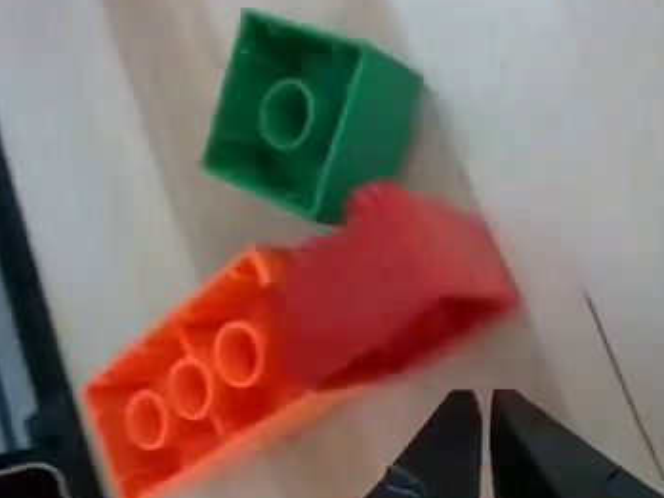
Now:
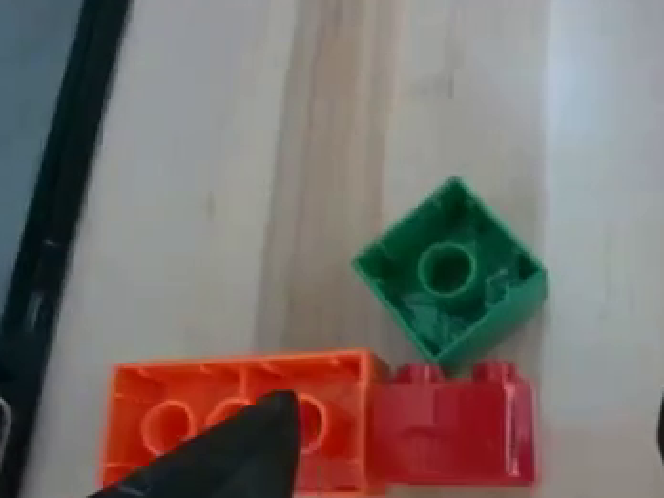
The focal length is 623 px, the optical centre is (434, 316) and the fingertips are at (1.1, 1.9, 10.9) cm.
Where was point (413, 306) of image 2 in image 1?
[296, 176]
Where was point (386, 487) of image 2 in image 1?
[325, 375]
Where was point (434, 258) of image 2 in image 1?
[271, 111]
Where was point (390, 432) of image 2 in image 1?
[308, 314]
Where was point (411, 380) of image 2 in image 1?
[311, 252]
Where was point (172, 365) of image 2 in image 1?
[122, 361]
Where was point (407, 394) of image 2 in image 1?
[309, 267]
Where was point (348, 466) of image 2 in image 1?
[288, 375]
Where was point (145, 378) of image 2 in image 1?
[114, 386]
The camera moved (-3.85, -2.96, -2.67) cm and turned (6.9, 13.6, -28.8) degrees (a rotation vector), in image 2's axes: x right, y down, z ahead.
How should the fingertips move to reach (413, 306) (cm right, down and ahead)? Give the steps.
In image 1: (296, 176)
Lens distortion: small
Corrected for the turn = (296, 176) rotated by (-6.9, -13.6, 28.8) degrees = (214, 155)
Parallax in x = 214 − 413 = -199 px
Pixels from centre = 214 − 434 = -220 px
Depth = (focal length × move right − pixels from centre × move ahead) ÷ parallax = (623 × (-3.85) − (-220) × (-2.67)) ÷ (-199) = (-2398.55 − 587.4) ÷ (-199) = -2985.95 ÷ (-199) = 15.0 cm
Right of the camera = (x − centre x) × depth ÷ focal length = (413 − 434) × 15.0 ÷ 623 = -0.5 cm
Down from the camera = (y − centre y) × depth ÷ focal length = (306 − 316) × 15.0 ÷ 623 = -0.2 cm
Offset = (right, down, depth) − fingertips = (-0.5, -0.2, 15.0) − (1.1, 1.9, 10.9) = (-1.6, -2.1, 4.1) cm
Is that point where the fingertips would close? no
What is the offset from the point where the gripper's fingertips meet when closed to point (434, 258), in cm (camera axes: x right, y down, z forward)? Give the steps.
In image 1: (271, 111)
Lens distortion: small
Corrected for the turn = (271, 111) rotated by (-6.9, -13.6, 28.8) degrees = (226, 86)
Parallax in x = 226 − 434 = -208 px
Pixels from centre = 226 − 434 = -208 px
Depth = (focal length × move right − pixels from centre × move ahead) ÷ parallax = (623 × (-3.85) − (-208) × (-2.67)) ÷ (-208) = (-2398.55 − 555.36) ÷ (-208) = -2953.91 ÷ (-208) = 14.2 cm
Right of the camera = (x − centre x) × depth ÷ focal length = (434 − 434) × 14.2 ÷ 623 = 0.0 cm
Down from the camera = (y − centre y) × depth ÷ focal length = (258 − 316) × 14.2 ÷ 623 = -1.3 cm
Offset = (right, down, depth) − fingertips = (0.0, -1.3, 14.2) − (1.1, 1.9, 10.9) = (-1.1, -3.2, 3.3) cm
Is that point where the fingertips would close? no
